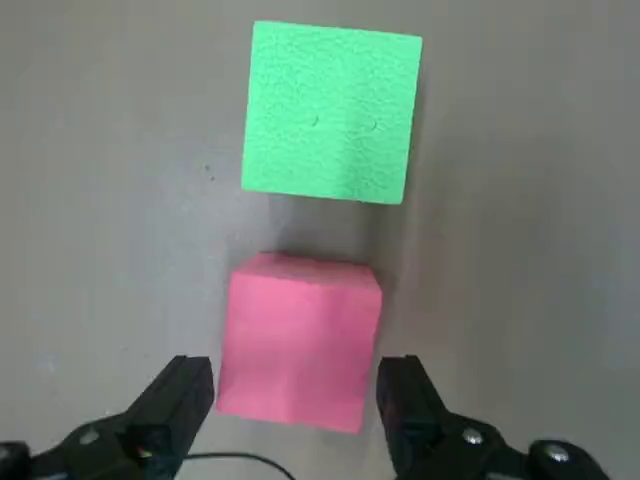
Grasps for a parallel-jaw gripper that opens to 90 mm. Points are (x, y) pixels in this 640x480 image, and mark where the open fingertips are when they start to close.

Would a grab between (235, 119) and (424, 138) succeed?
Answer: Yes

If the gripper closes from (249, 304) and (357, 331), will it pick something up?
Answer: No

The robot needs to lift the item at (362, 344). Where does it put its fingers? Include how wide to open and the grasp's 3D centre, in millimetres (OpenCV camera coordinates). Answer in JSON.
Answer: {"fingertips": [[214, 317], [388, 341]], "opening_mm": 82, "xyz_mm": [-10, 40, 180]}

